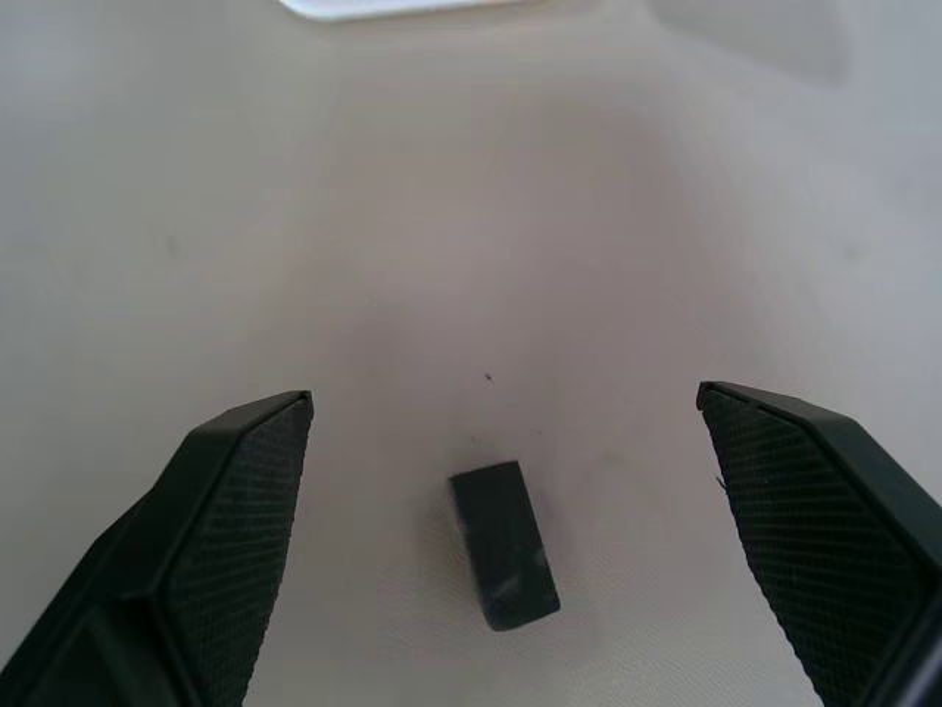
What would the black block at x=504, y=545 measure tip to tip, in inches? Leave out the unit.
Answer:
1.2
The black block at x=504, y=545 — how wide is it in reality, in inches? Leave out the unit.
Answer:
0.6
What's the camera's distance to the black block at x=504, y=545, in inches? Leave out the unit.
Answer:
4.3
